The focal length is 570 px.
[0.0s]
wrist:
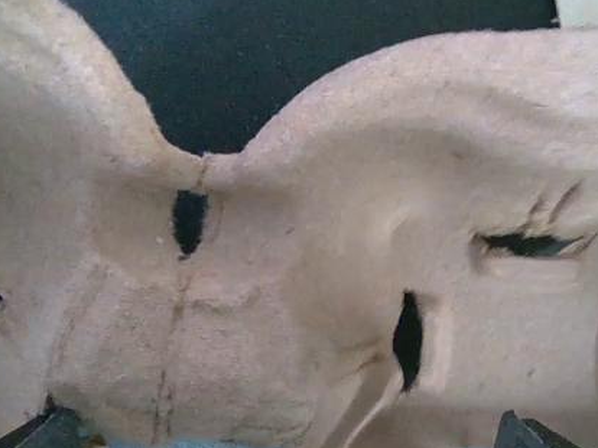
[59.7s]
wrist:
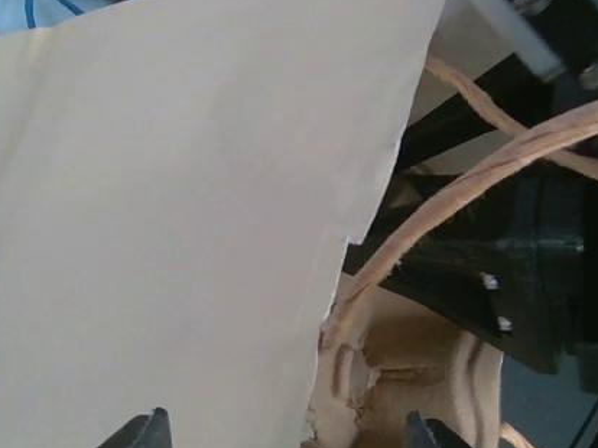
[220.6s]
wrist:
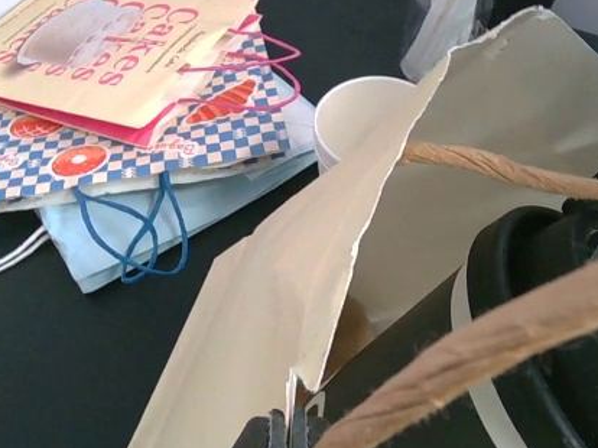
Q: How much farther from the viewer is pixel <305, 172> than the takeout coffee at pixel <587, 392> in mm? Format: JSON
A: {"value_mm": 409}
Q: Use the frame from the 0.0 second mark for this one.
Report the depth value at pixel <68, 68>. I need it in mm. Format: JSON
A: {"value_mm": 74}
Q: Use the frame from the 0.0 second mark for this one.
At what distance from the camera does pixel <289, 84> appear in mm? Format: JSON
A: {"value_mm": 114}
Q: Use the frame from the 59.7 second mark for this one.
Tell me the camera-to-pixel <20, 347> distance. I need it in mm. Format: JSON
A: {"value_mm": 198}
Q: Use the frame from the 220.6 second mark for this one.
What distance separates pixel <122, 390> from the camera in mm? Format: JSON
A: {"value_mm": 394}
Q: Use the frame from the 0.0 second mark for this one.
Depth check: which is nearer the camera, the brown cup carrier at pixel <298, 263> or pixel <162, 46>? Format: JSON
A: {"value": "brown cup carrier at pixel <298, 263>"}
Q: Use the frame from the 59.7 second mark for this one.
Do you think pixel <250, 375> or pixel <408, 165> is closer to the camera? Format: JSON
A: {"value": "pixel <250, 375>"}
